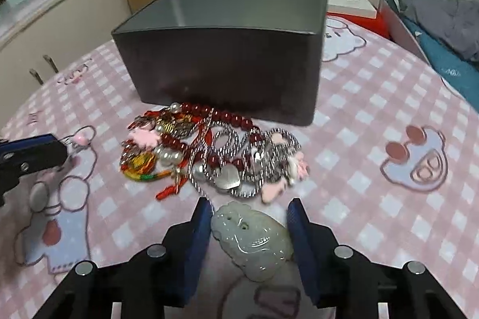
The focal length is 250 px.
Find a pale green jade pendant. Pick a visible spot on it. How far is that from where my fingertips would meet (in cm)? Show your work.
Where the fingertips would meet: at (250, 212), depth ≈ 12.9 cm
Pale green jade pendant: at (253, 240), depth ≈ 11.3 cm
Ahead = object depth - fingertip depth = 11.3 - 12.9 = -1.6 cm
Right of the fingertips ≈ 0.1 cm
Down from the fingertips ≈ 0.9 cm
Straight-line distance = √(ahead² + right² + down²) = √((-1.6)² + 0.1² + 0.9²) = 1.8 cm
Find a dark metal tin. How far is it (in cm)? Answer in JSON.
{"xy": [225, 70], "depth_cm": 14.4}
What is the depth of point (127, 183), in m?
0.145
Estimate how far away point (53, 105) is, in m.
0.212
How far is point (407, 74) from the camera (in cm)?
19.1
